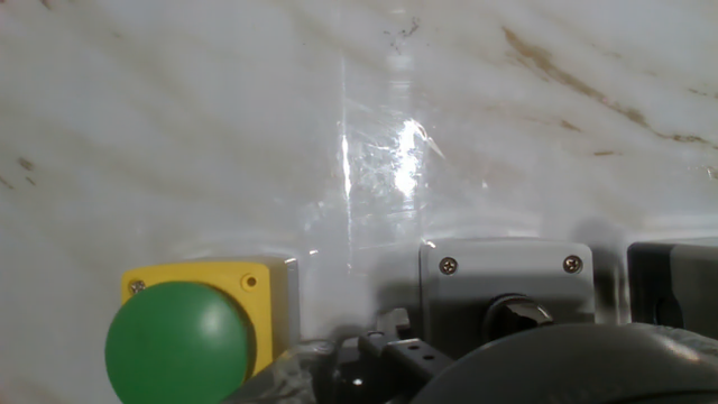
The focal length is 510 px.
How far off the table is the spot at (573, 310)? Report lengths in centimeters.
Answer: It's 7.3 cm up.
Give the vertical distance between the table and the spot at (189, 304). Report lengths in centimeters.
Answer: Its height is 8.5 cm.
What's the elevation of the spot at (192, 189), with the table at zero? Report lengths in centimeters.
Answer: Its height is 0.0 cm.
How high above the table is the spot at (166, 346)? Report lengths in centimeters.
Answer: Its height is 8.6 cm.
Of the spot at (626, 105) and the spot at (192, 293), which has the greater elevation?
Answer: It's the spot at (192, 293).
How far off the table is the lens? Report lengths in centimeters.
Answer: It's 29.5 cm up.
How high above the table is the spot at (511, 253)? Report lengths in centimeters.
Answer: It's 7.3 cm up.
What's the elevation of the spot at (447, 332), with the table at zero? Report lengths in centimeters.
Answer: It's 7.2 cm up.
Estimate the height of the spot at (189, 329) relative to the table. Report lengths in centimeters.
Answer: Its height is 8.6 cm.
